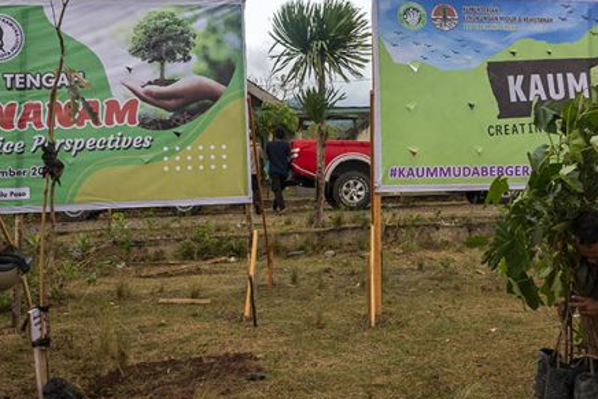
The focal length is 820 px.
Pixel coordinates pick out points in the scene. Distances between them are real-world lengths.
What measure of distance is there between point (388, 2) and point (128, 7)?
2.27m

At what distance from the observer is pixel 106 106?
23.2 ft

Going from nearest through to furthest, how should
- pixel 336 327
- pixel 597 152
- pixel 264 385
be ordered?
pixel 597 152
pixel 264 385
pixel 336 327

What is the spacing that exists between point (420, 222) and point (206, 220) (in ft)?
14.8

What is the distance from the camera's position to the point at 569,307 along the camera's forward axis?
13.8 ft

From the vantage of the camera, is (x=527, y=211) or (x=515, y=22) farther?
(x=515, y=22)

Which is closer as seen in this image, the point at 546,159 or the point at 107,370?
the point at 546,159

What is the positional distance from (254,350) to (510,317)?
2.16 m

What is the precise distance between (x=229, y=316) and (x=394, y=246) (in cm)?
415

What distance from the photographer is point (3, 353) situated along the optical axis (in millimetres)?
5869

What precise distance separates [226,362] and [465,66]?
3286 millimetres

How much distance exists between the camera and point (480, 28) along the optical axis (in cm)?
695

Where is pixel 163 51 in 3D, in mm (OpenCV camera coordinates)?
(-1183, -1301, 7140)

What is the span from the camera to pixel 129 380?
5.05 metres

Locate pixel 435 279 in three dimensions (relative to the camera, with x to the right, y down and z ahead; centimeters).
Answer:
(140, 81, 839)

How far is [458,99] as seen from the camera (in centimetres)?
687

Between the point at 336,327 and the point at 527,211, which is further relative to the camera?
the point at 336,327

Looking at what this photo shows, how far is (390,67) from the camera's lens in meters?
6.74

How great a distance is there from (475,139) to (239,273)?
339cm

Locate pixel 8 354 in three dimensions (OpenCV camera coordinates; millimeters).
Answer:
(-1994, 1059, 5832)

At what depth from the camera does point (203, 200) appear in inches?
278

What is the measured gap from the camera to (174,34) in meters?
7.12

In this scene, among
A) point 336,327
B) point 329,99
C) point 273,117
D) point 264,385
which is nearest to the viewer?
point 264,385
